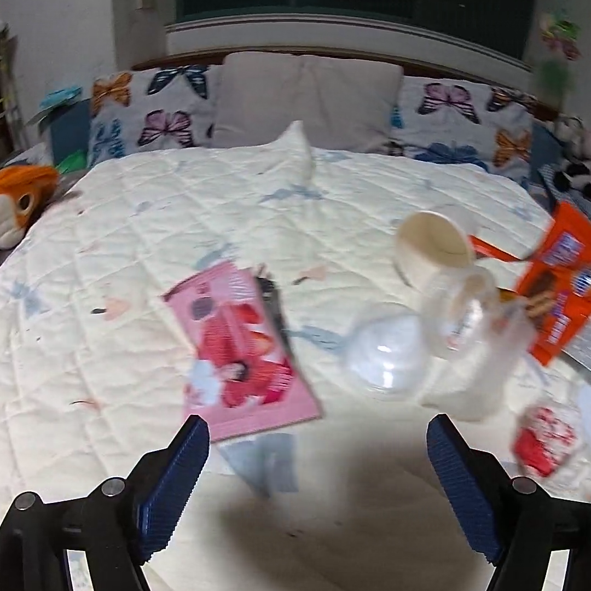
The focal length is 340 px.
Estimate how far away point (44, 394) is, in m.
0.191
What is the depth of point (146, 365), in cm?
21.7
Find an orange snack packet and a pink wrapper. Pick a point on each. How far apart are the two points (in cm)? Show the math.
Orange snack packet: pixel (576, 265), depth ≈ 17.4 cm
Pink wrapper: pixel (244, 387), depth ≈ 18.2 cm
Difference across the image ≈ 22.7 cm
Depth difference = 18.2 - 17.4 = 0.8 cm
Distance = √(difference across the image² + depth difference²) = √(22.7² + 0.8²) = 22.7 cm
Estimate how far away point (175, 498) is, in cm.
7.9
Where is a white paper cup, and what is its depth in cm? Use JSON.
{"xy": [433, 241], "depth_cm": 24.1}
